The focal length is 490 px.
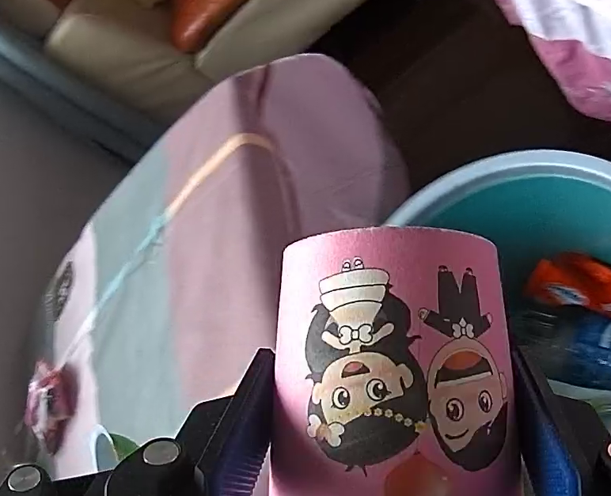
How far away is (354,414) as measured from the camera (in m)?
0.09

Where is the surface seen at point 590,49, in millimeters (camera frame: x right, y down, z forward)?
(281, -205, 402)

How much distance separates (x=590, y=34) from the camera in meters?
0.38

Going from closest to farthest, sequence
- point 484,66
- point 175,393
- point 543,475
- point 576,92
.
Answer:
point 543,475
point 175,393
point 576,92
point 484,66

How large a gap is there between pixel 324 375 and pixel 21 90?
4.089ft

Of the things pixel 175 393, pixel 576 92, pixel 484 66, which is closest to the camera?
pixel 175 393

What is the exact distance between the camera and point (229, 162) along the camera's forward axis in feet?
1.31

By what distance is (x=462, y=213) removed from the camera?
31.3 centimetres

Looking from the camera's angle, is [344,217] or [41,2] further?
[41,2]

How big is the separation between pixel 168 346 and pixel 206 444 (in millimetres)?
292

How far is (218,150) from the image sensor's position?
0.42 m

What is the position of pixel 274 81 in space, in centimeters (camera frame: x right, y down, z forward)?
(-3.8, -18.0, 50.8)

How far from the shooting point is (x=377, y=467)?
82 mm

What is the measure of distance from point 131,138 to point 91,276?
75.2 cm

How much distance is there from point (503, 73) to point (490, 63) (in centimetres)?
5.4

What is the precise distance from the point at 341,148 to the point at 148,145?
848 millimetres

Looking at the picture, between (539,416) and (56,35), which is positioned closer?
(539,416)

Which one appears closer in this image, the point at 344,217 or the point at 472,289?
the point at 472,289

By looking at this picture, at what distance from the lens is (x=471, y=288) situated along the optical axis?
9.6 cm

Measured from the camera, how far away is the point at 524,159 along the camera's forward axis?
0.884 feet

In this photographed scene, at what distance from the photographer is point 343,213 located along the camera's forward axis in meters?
0.50

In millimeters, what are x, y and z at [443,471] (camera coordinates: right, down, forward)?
(24, 42, 81)
